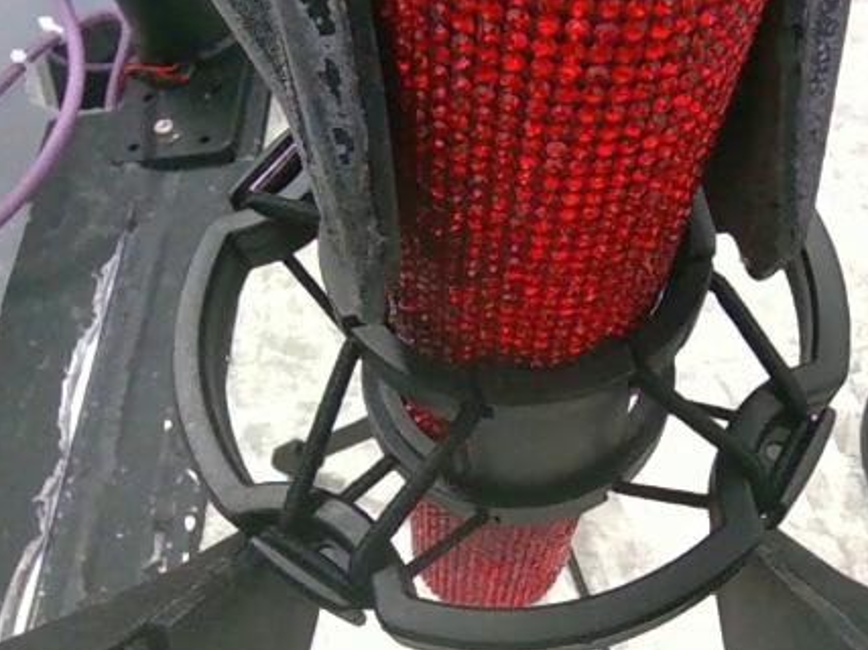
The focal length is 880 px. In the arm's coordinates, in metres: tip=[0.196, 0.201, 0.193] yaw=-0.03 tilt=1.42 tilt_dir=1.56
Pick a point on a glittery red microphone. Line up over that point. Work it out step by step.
Glittery red microphone: at (564, 35)
Where the gripper would land: (512, 527)
Error right in the picture ≈ 0.015 m
Error up in the picture ≈ 0.002 m
Picture right, in the arm's axes = (cos(yaw), sin(yaw)) = (cos(-0.03), sin(-0.03)) = (1.000, -0.030)
Picture up, in the arm's axes = (-sin(yaw), cos(yaw)) = (0.030, 1.000)
Move = error right × picture right + error up × picture up = 0.015 × (1.000, -0.030) + 0.002 × (0.030, 1.000) = (0.015, 0.002) m
New position = tip + move = (0.196, 0.201) + (0.015, 0.002) = (0.211, 0.203) m
Length of the move = √(0.015² + 0.002²) = 0.015 m
Lined up to begin with (within 0.02 m)? 0.015 < 0.02, so yes
